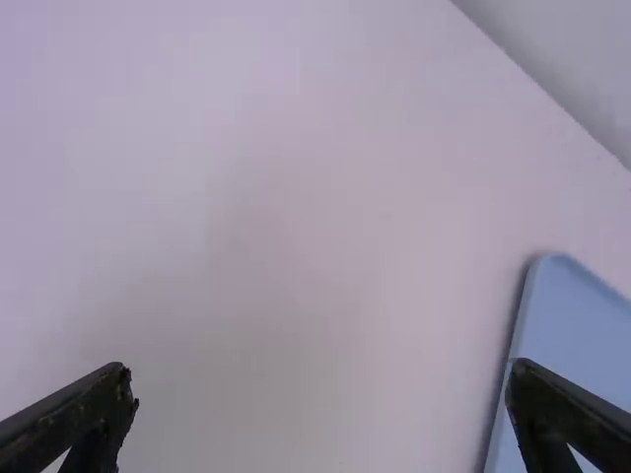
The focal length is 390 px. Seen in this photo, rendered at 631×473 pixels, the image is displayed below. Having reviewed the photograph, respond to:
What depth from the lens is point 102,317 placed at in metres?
0.17

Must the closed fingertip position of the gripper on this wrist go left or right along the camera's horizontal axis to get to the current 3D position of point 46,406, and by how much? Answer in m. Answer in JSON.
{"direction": "left", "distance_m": 0.050}

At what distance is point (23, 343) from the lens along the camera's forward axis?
0.500ft

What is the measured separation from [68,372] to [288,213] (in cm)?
12.4

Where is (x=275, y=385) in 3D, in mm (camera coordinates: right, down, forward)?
(-21, 73, 195)

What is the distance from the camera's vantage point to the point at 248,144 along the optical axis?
207 millimetres

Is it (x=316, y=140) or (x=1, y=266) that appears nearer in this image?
(x=1, y=266)

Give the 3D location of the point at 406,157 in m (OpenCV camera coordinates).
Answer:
(0.059, -0.055, 0.255)

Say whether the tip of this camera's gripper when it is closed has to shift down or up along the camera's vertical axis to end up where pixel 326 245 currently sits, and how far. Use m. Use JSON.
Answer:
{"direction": "up", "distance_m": 0.032}

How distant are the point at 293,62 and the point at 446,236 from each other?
0.15 metres

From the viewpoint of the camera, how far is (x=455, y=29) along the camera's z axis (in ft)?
0.97

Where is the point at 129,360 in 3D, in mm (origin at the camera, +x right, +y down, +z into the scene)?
(-82, 52, 168)

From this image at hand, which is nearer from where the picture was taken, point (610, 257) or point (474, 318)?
point (474, 318)

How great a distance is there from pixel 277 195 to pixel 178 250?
0.195 ft

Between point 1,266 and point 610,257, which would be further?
point 610,257

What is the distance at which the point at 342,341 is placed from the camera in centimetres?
21.5

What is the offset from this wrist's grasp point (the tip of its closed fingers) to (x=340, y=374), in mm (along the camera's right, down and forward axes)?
(12, 38, 116)

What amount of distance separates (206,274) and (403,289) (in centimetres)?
11.9

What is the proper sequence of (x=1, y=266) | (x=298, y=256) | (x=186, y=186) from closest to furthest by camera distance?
(x=1, y=266) < (x=186, y=186) < (x=298, y=256)

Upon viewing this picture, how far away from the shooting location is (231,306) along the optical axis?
19.1 cm

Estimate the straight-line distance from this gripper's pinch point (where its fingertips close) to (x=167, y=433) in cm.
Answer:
11.3

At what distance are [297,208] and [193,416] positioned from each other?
4.53 inches

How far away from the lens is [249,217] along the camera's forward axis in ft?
0.66

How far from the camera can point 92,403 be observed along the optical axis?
80 millimetres

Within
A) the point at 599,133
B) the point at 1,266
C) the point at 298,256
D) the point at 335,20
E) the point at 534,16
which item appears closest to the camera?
the point at 1,266

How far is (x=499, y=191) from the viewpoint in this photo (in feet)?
0.95

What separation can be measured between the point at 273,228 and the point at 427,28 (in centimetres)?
19.9
